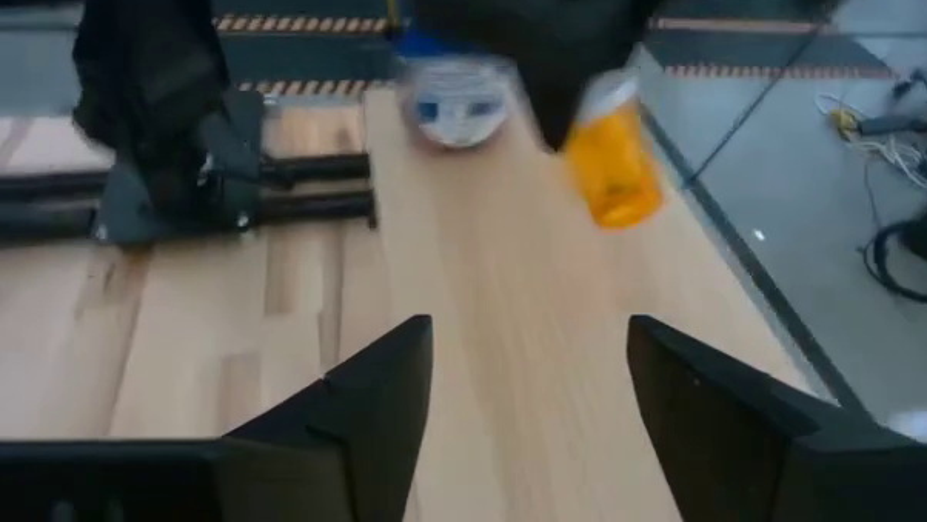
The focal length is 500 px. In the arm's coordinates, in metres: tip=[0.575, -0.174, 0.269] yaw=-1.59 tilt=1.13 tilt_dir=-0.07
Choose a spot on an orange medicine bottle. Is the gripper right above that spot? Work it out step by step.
Orange medicine bottle: at (610, 160)
Spot straight below the gripper: (481, 506)
Gap right in the image ≈ 0.053 m
Gap up in the image ≈ 0.137 m
Image right, in the arm's axes = (cos(yaw), sin(yaw)) = (cos(-1.59), sin(-1.59)) = (-0.019, -1.000)
Image up, in the arm's axes = (-sin(yaw), cos(yaw)) = (1.000, -0.019)
Move = gap right · image right + gap up · image up = 0.053 · (-0.019, -1.000) + 0.137 · (1.000, -0.019) = (0.136, -0.056) m
Goal = tip + move = (0.575, -0.174) + (0.136, -0.056) = (0.711, -0.230) m
Distance to move = √(0.136² + (-0.056)²) = 0.147 m
Lined up (within 0.02 m)? 0.147 ≥ 0.02, so no
